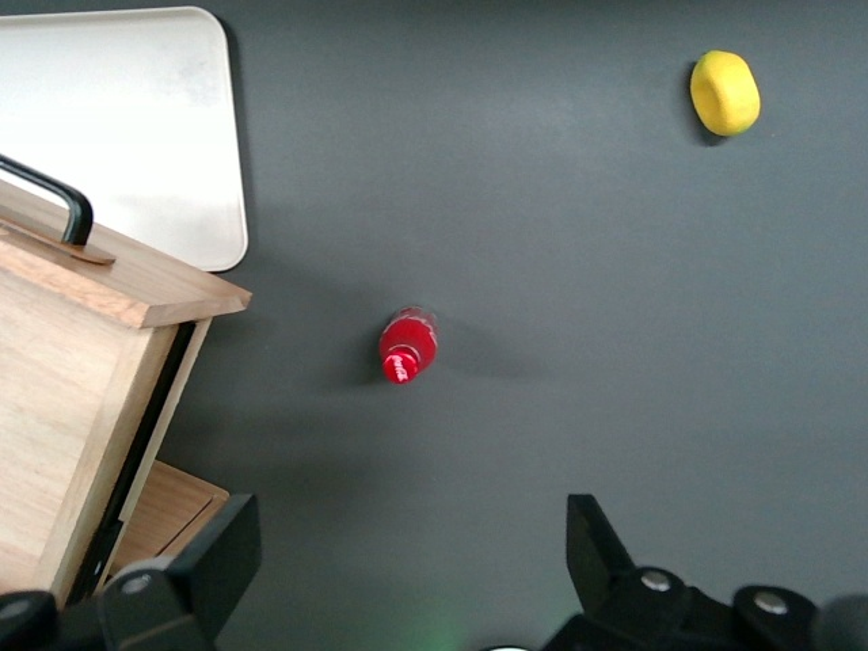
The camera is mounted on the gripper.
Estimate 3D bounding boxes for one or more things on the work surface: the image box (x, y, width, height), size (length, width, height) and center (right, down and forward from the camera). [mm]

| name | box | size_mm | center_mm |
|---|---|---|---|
| red bottle | [378, 307, 60, 77] | [47, 44, 193] | [-20, 5, 503] |
| yellow lemon | [690, 50, 71, 86] | [84, 49, 47] | [296, -238, 533] |

